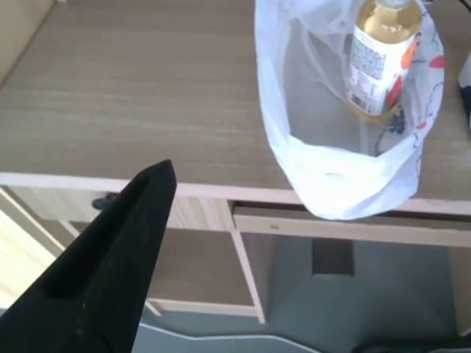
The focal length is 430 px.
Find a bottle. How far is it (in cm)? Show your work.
Location: (388, 22)
Endpoints: (354, 35), (414, 49)
Apparent size = sqrt((414 - 354)^2 + (49 - 35)^2) = 62 px
True size ≈ 6.7 cm
Depth = focal length * true size / apparent size = 430 * 6.7 / 62 = 46.5 cm
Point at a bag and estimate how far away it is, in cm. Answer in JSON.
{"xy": [351, 184], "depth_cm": 41.8}
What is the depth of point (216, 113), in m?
0.55
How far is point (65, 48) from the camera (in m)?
0.62
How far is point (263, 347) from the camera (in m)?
1.09
